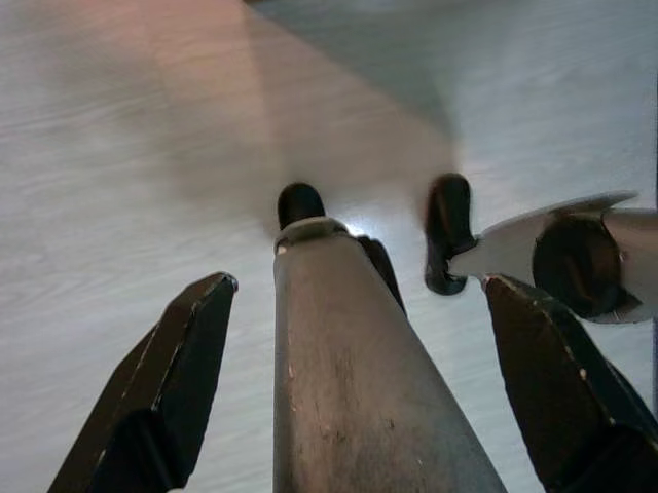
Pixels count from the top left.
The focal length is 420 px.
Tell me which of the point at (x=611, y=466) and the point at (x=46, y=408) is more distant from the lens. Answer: The point at (x=46, y=408).
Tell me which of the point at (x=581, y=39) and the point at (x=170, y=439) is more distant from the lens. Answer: The point at (x=581, y=39).
